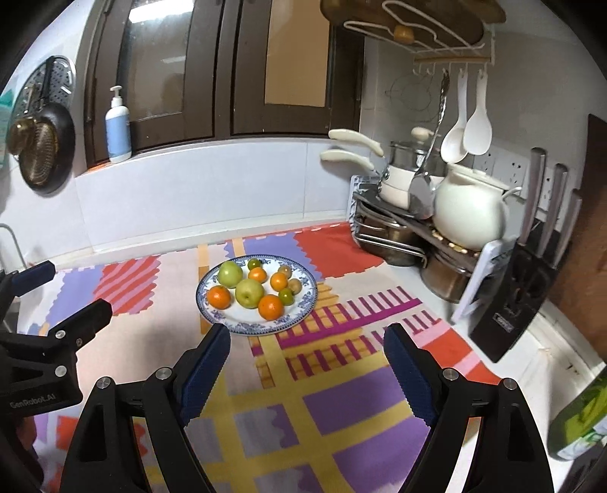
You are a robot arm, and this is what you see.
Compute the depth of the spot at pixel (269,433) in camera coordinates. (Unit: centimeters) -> around 20.9 centimeters
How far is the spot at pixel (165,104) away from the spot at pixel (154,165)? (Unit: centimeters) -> around 17.0 centimeters
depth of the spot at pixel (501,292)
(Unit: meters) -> around 0.276 meters
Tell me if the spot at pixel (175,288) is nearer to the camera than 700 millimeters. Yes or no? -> yes
